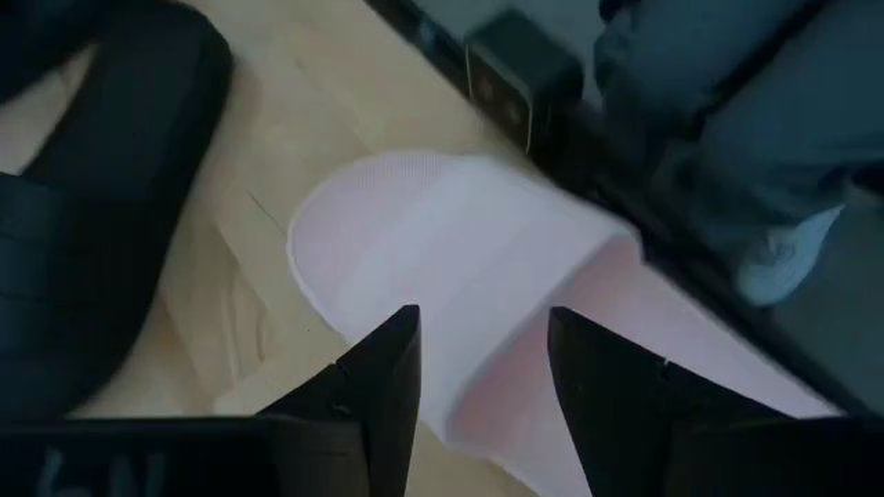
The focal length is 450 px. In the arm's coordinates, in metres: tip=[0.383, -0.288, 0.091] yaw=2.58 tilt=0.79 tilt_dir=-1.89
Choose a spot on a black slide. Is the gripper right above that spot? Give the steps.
Black slide: at (90, 205)
Going straight down, the gripper lands at: (503, 355)
Gap right in the picture ≈ -0.196 m
Gap up in the picture ≈ 0.081 m
Picture right, in the arm's axes = (cos(yaw), sin(yaw)) = (cos(2.58), sin(2.58)) = (-0.846, 0.533)
Picture up, in the arm's axes = (-sin(yaw), cos(yaw)) = (-0.533, -0.846)
Move = gap right × picture right + gap up × picture up = -0.196 × (-0.846, 0.533) + 0.081 × (-0.533, -0.846) = (0.123, -0.173) m
Target = tip + move = (0.383, -0.288) + (0.123, -0.173) = (0.506, -0.461) m
Length of the move = √(0.123² + (-0.173)²) = 0.212 m
Lined up (within 0.02 m)? 0.212 ≥ 0.02, so no
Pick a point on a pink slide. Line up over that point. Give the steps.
Pink slide: at (431, 229)
Going straight down, the gripper lands at: (503, 355)
Gap right in the picture ≈ -0.025 m
Gap up in the picture ≈ 0.048 m
Picture right, in the arm's axes = (cos(yaw), sin(yaw)) = (cos(2.58), sin(2.58)) = (-0.846, 0.533)
Picture up, in the arm's axes = (-sin(yaw), cos(yaw)) = (-0.533, -0.846)
Move = gap right × picture right + gap up × picture up = -0.025 × (-0.846, 0.533) + 0.048 × (-0.533, -0.846) = (-0.004, -0.054) m
Target = tip + move = (0.383, -0.288) + (-0.004, -0.054) = (0.379, -0.342) m
Length of the move = √((-0.004)² + (-0.054)²) = 0.054 m
Lined up before the move (within 0.02 m)? 0.054 ≥ 0.02, so no
